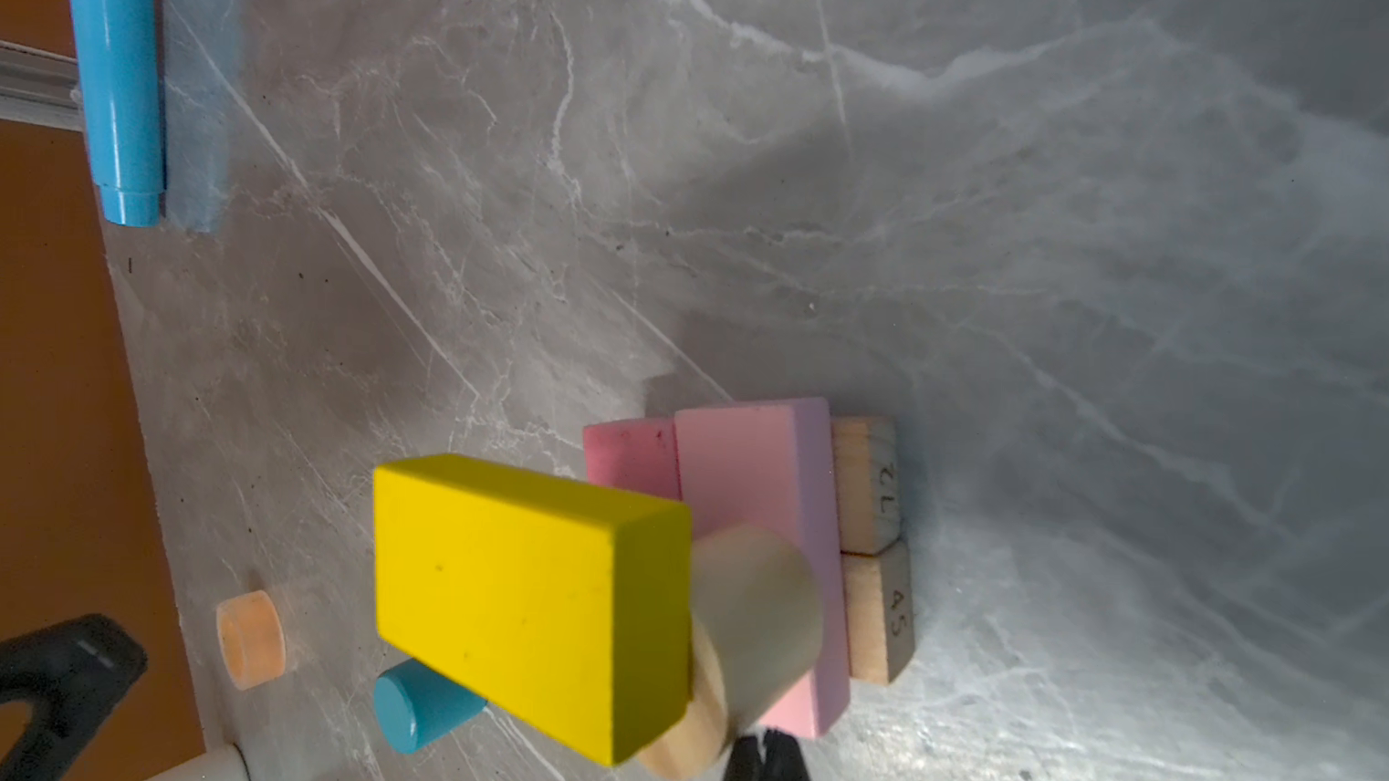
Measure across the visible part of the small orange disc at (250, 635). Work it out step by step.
Actual size ≈ 5.0 cm
Opposite edges: (237, 597), (266, 682)
Apparent size = sqrt((266 - 237)^2 + (682 - 597)^2) = 90 px
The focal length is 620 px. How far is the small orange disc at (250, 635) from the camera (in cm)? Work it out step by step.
Depth = focal length * actual size / apparent size = 620 * 5.0 / 90 = 34.4 cm
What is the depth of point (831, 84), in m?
0.131
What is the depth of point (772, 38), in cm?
13.7
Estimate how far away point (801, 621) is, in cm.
10.7
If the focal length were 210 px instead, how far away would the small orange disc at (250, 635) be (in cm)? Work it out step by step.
Depth = focal length * actual size / apparent size = 210 * 5.0 / 90 = 11.7 cm
